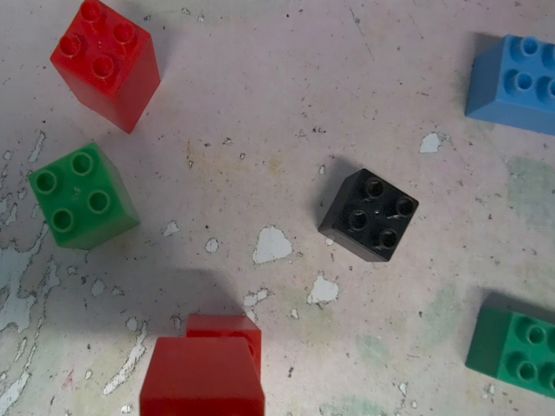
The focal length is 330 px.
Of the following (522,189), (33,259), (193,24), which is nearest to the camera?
(33,259)

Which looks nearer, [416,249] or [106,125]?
[106,125]

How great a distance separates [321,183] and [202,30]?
101 millimetres

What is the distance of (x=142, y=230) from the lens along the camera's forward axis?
0.538 feet

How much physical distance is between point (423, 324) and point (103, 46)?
20.1 cm

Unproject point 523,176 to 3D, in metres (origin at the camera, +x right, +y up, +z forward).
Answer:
(0.126, 0.014, 0.216)

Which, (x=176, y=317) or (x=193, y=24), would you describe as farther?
(x=193, y=24)

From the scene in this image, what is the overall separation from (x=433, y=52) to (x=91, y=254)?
210 mm

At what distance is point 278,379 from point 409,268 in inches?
3.47

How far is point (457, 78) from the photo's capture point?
0.700ft

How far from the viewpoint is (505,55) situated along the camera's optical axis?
198mm

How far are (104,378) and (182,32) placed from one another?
0.578ft

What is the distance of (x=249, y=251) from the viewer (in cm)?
17.6

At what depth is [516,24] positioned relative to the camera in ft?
0.737

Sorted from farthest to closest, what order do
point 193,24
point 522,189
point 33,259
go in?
point 522,189, point 193,24, point 33,259

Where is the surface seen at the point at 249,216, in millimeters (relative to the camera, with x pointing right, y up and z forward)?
(-16, -5, 178)

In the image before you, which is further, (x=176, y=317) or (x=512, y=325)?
(x=512, y=325)

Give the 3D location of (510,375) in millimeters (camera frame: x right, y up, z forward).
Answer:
(106, -75, 179)

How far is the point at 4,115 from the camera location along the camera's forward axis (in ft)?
0.507

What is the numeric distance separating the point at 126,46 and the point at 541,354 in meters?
0.231

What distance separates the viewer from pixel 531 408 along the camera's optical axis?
20.2cm

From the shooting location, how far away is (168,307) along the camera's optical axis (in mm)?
162

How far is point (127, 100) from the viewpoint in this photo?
14.7 centimetres
